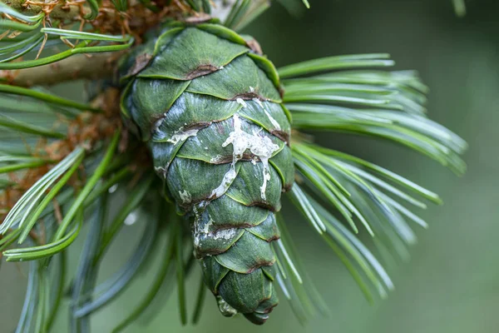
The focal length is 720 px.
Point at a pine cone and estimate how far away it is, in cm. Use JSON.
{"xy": [215, 151], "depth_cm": 16.6}
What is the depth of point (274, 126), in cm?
17.2
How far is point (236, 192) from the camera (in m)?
0.165
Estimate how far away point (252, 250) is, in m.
0.164
